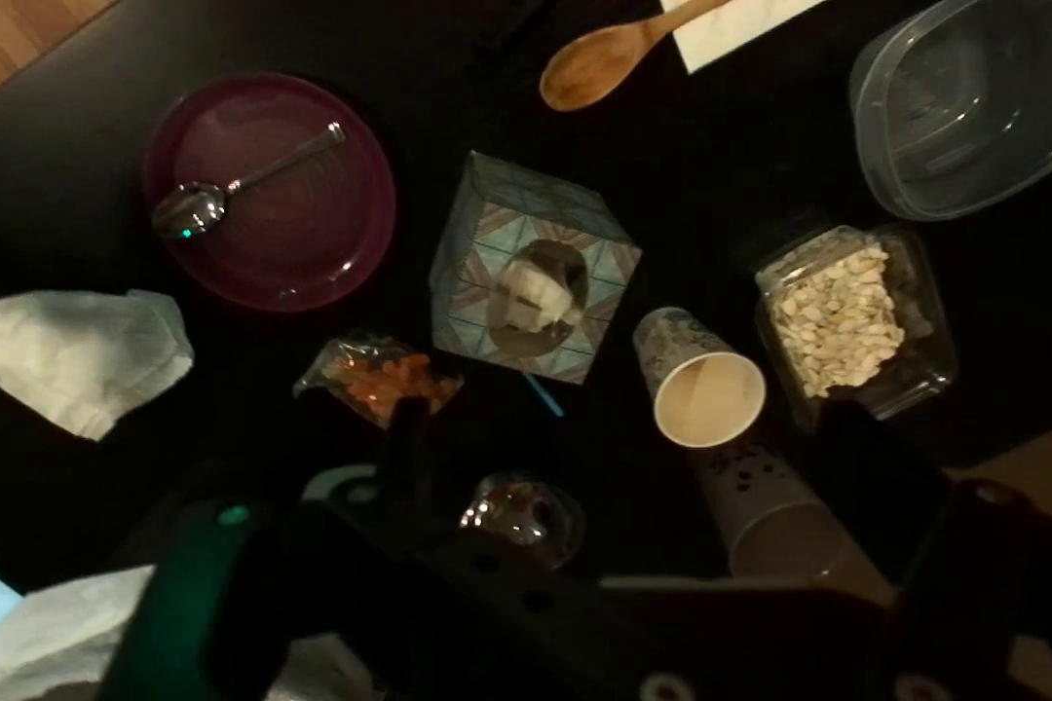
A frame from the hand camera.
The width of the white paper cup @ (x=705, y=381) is 3.3 inches.
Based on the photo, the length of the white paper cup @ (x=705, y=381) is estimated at 4.6 inches.
